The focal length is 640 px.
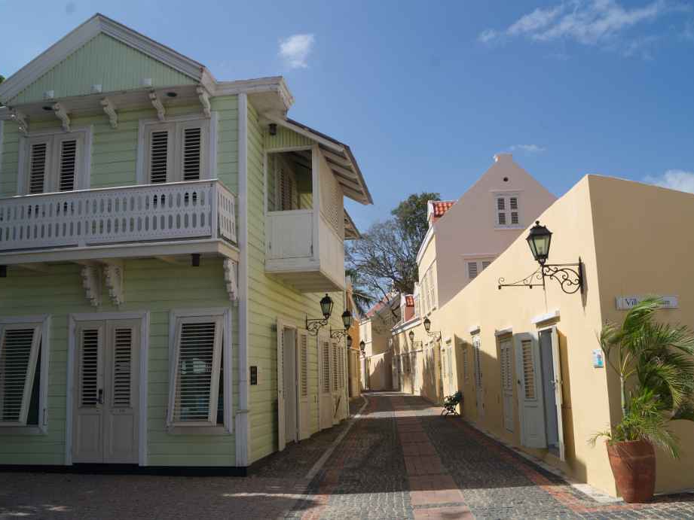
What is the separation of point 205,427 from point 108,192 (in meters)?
4.00

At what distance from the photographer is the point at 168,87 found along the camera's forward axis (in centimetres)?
1072

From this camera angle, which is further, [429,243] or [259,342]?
[429,243]

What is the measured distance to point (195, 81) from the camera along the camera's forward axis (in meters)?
10.7

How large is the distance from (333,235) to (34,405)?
6317 mm

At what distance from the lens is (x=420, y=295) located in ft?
99.6

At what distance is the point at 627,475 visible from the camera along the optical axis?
6.76 m

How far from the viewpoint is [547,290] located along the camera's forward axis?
925 cm

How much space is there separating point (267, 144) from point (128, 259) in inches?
131

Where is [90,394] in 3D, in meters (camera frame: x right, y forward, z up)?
(-4.22, 10.65, -2.22)

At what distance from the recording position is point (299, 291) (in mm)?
14724

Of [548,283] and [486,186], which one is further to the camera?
[486,186]

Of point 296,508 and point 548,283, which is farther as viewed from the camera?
point 548,283

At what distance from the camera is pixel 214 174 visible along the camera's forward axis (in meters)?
10.7

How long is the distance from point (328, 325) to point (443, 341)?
21.5 ft

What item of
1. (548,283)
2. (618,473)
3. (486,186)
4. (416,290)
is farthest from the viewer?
(416,290)

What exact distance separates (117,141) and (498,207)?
54.9ft

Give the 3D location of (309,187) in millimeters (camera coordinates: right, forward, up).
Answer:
(-897, 15337, 1726)

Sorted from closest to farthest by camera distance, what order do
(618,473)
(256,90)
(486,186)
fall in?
(618,473) → (256,90) → (486,186)

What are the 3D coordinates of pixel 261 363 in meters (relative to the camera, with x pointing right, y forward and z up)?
(-1.50, 11.25, -1.80)

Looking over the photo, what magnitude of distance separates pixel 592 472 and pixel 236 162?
7.14m

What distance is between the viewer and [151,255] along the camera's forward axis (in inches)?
389

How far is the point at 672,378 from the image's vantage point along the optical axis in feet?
21.9
